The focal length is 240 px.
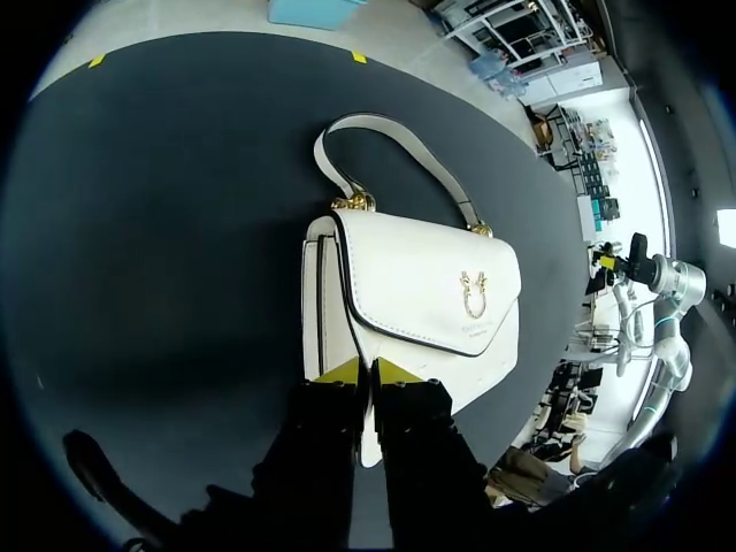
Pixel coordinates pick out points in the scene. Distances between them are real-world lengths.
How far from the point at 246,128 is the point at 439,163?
0.591ft

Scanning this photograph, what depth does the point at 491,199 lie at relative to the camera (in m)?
0.296

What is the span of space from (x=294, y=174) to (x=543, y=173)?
2.298 feet

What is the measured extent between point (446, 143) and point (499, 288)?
0.178 m

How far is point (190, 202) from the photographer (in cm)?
11.3

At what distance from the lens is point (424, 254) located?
0.474 feet

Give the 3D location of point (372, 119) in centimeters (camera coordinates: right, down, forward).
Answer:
(0.4, -13.3, 17.9)

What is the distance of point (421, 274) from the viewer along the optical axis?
0.455ft

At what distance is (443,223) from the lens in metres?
0.231

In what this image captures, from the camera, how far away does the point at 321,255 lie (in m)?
0.129

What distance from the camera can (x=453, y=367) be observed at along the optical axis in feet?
0.526

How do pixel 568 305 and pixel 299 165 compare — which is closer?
pixel 299 165

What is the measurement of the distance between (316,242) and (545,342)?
0.579 metres

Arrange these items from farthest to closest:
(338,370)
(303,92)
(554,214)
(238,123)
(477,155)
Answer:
(554,214) > (477,155) > (303,92) > (238,123) > (338,370)

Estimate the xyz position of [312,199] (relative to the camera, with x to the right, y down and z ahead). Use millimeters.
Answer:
(-38, -51, 157)

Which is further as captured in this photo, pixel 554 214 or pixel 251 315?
pixel 554 214

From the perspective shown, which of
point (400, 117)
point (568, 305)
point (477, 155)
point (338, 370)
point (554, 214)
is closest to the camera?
point (338, 370)

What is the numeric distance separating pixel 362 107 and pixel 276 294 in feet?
0.575

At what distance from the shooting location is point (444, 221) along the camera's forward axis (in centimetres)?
23.2

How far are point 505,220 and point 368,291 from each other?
0.987ft

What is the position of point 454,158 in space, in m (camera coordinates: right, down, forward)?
(0.103, -0.138, 0.253)

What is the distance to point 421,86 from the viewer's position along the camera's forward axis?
0.761 feet

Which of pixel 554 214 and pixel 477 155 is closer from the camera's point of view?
pixel 477 155
